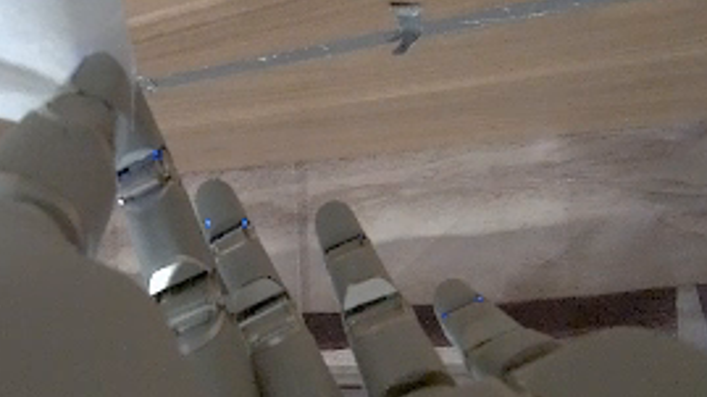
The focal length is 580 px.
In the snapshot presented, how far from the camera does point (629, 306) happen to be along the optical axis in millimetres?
508

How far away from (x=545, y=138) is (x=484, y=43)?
0.232 metres

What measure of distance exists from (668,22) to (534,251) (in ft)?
0.769

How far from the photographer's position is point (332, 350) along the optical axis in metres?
0.574

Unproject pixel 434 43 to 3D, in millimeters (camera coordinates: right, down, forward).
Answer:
(38, -73, 342)

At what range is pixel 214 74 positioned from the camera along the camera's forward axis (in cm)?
35.8

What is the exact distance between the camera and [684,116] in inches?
20.54

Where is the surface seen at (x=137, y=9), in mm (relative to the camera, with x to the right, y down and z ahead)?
(-102, -81, 270)

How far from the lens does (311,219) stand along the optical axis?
60.7 centimetres

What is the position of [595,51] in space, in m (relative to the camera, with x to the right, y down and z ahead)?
(0.125, -0.070, 0.373)

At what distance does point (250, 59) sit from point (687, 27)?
0.717 ft

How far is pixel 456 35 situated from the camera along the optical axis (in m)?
0.334

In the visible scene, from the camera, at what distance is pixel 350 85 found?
396 millimetres

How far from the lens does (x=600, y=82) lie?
42.5cm

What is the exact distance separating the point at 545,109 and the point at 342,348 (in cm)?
25.5

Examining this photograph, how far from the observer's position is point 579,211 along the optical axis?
54.0 cm

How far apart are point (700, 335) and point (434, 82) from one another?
268 mm
